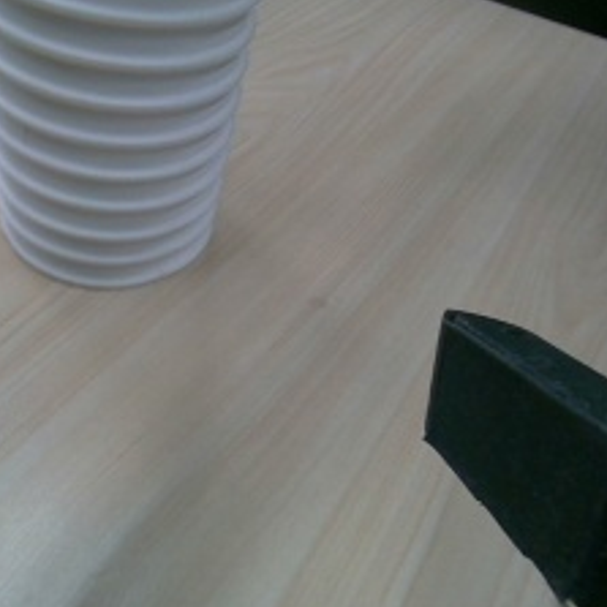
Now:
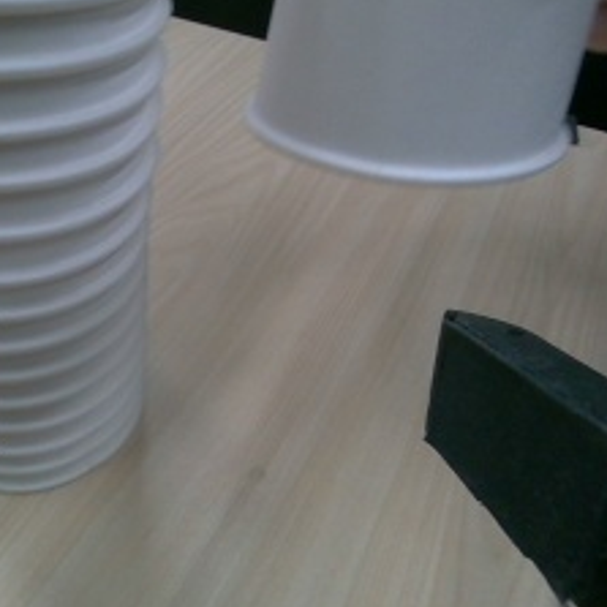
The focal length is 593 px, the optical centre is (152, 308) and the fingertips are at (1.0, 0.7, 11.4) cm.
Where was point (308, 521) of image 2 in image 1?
[365, 344]
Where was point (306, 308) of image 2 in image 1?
[373, 178]
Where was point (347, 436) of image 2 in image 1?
[405, 285]
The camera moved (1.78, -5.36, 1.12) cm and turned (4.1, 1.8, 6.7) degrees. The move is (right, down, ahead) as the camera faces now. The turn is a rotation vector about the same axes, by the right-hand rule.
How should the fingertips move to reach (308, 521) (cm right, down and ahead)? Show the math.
Match in image 1: (365, 344)
Lens distortion: small
Without the rotation = (365, 344) rotated by (-4.1, -1.8, -6.7) degrees = (350, 362)
Disparity in y = 362 − 521 = -159 px
Pixels from centre = 362 − 308 = 54 px
Depth = (focal length × move down − pixels from centre × move ahead) ÷ disparity = (593 × (-5.36) − 54 × 1.12) ÷ (-159) = (-3178.48 − 60.48) ÷ (-159) = -3238.96 ÷ (-159) = 20.4 cm
Right of the camera = (x − centre x) × depth ÷ focal length = (308 − 152) × 20.4 ÷ 593 = 5.4 cm
Down from the camera = (y − centre y) × depth ÷ focal length = (521 − 308) × 20.4 ÷ 593 = 7.3 cm
Offset = (right, down, depth) − fingertips = (5.4, 7.3, 20.4) − (1.0, 0.7, 11.4) = (4.4, 6.6, 9.0) cm
Between the fingers? no
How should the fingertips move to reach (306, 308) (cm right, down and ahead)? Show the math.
Match in image 1: (373, 178)
Lens distortion: small
Without the rotation = (373, 178) rotated by (-4.1, -1.8, -6.7) degrees = (335, 200)
Disparity in y = 200 − 308 = -108 px
Pixels from centre = 200 − 308 = -108 px
Depth = (focal length × move down − pixels from centre × move ahead) ÷ disparity = (593 × (-5.36) − (-108) × 1.12) ÷ (-108) = (-3178.48 − (-120.96)) ÷ (-108) = -3057.52 ÷ (-108) = 28.3 cm
Right of the camera = (x − centre x) × depth ÷ focal length = (306 − 152) × 28.3 ÷ 593 = 7.3 cm
Down from the camera = (y − centre y) × depth ÷ focal length = (308 − 308) × 28.3 ÷ 593 = 0.0 cm
Offset = (right, down, depth) − fingertips = (7.3, 0.0, 28.3) − (1.0, 0.7, 11.4) = (6.3, -0.7, 16.9) cm
Between the fingers? no
